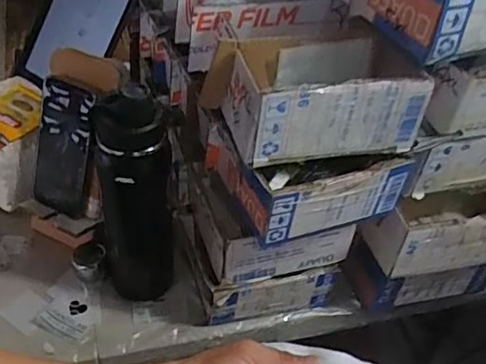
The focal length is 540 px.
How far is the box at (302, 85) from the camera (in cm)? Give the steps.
Opposite edges: (200, 92), (432, 92)
Real size ≈ 20.7 cm
Size in pixels = 432 - 200 = 232 px
Distance from the camera = focal length · real size / size in pixels = 540 · 20.7 / 232 = 48.2 cm
